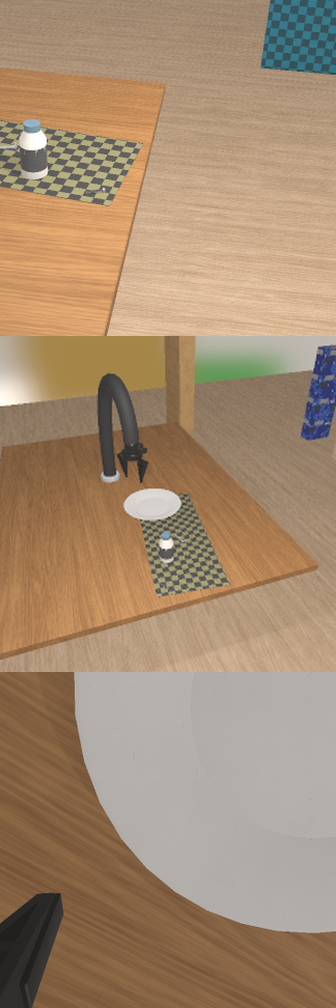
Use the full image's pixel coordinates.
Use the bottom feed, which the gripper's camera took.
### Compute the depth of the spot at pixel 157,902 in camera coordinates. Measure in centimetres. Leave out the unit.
26.2

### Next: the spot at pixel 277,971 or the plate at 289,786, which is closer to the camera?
plate at 289,786

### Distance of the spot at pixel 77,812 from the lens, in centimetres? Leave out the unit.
23.7

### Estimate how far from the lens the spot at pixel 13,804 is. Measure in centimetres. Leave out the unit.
23.6

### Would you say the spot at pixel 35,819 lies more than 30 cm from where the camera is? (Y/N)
N.

